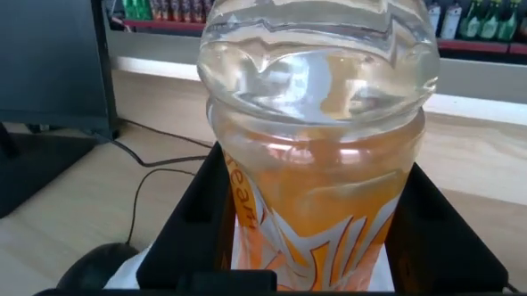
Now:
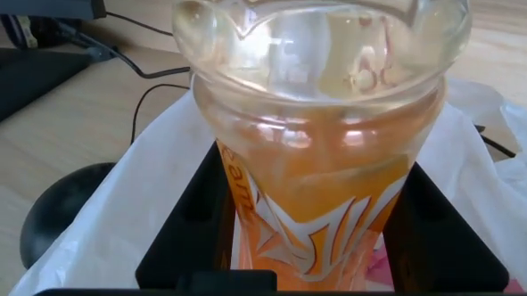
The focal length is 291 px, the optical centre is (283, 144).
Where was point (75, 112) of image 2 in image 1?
[84, 194]
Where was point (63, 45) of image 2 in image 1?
[70, 129]
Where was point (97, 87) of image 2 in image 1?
[102, 170]
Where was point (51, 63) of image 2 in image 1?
[62, 148]
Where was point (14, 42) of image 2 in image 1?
[29, 127]
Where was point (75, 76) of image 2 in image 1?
[82, 158]
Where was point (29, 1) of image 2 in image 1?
[63, 116]
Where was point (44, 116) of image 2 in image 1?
[57, 198]
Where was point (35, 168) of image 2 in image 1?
[52, 248]
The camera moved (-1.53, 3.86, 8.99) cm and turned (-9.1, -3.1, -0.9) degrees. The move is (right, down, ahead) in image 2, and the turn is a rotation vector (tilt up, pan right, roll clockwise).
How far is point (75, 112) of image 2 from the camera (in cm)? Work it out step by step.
In image 1: (84, 194)
Lens distortion: small
Corrected for the turn = (84, 194) rotated by (9.1, 3.1, 0.9) degrees = (108, 144)
Parallax in x = 108 - 75 = 33 px
Pixels from centre = 108 - 283 = -175 px
Depth = (focal length × move right - pixels from centre × move ahead) / parallax = (291 × (-1.53) - (-175) × 8.99) / 33 = (-445.23 - (-1573.25)) / 33 = 1128.02 / 33 = 34.2 cm
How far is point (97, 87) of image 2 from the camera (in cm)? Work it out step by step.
In image 1: (102, 170)
Lens distortion: small
Corrected for the turn = (102, 170) rotated by (9.1, 3.1, 0.9) degrees = (123, 121)
Parallax in y = 121 - 87 = 34 px
Pixels from centre = 121 - 144 = -23 px
Depth = (focal length × move down - pixels from centre × move ahead) / parallax = (291 × 3.86 - (-23) × 8.99) / 34 = (1123.26 - (-206.77)) / 34 = 1330.03 / 34 = 39.1 cm
